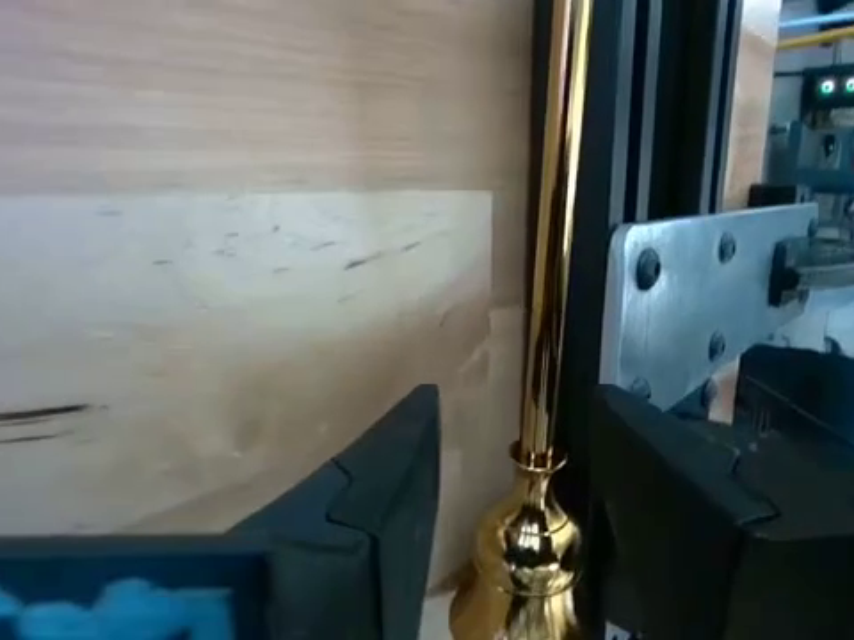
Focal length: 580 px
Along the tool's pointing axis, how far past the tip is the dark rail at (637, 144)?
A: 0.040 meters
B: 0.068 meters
A
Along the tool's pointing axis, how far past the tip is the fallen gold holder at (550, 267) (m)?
0.012 meters.
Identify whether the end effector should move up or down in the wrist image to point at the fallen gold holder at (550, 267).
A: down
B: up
B
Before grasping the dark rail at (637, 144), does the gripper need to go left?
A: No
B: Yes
A
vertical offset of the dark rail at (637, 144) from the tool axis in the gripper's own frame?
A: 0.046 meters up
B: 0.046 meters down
A
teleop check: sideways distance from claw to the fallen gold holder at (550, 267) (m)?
0.004 meters to the right.
